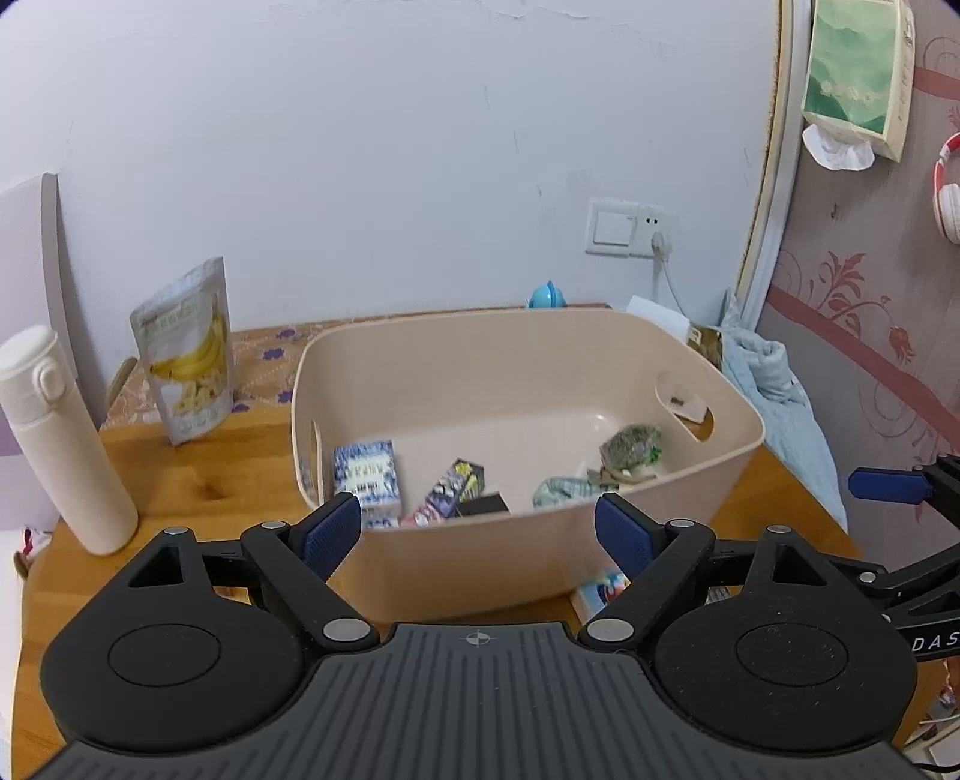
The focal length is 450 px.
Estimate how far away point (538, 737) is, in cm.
4.1
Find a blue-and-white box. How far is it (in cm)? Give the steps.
Position in the image: (365, 474)
Opposite edges: (335, 491), (398, 481)
Size in the image = √((398 − 335)² + (491 − 481)²) = 64 px
Real size ≈ 4.6 cm
Distance from the camera = focal length × real size / size in the image = 450 × 4.6 / 64 = 32.3 cm
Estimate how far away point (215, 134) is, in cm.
41.8
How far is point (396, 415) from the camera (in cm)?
38.8
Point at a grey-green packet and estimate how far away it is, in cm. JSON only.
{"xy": [629, 447], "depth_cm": 36.5}
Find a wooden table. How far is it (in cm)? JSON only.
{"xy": [198, 480], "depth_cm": 33.8}
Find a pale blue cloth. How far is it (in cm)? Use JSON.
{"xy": [773, 384], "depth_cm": 61.0}
